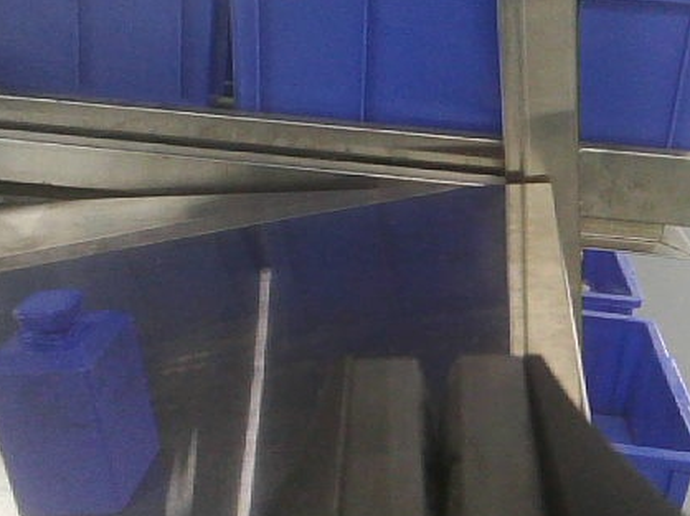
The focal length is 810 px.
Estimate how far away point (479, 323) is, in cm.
46.7
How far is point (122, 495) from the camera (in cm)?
33.6
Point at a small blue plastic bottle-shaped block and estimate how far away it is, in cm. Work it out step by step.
Location: (66, 389)
Opposite edges: (44, 293), (91, 514)
Apparent size = sqrt((91 - 44)**2 + (514 - 293)**2) = 226 px
Real size ~ 9.2 cm
Distance = focal length * real size / apparent size = 810 * 9.2 / 226 = 33.0 cm
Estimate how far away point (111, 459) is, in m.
0.333
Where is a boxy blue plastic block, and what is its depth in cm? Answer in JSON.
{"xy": [634, 386], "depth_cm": 126.4}
